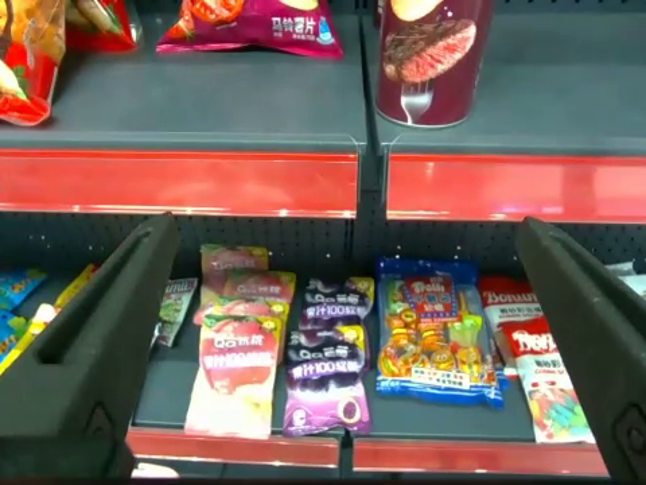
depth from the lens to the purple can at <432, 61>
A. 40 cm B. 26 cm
B.
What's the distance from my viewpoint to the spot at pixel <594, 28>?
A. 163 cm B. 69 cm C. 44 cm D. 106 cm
C.
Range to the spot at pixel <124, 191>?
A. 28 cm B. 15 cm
A.
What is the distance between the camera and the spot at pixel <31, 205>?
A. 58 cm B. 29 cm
B.
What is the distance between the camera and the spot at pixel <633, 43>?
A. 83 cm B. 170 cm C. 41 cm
C.
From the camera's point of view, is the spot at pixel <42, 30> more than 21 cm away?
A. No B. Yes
B.
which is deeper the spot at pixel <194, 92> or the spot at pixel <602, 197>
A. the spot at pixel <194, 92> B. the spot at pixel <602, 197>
A.
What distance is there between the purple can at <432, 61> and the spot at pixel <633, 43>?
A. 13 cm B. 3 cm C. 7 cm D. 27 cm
D.
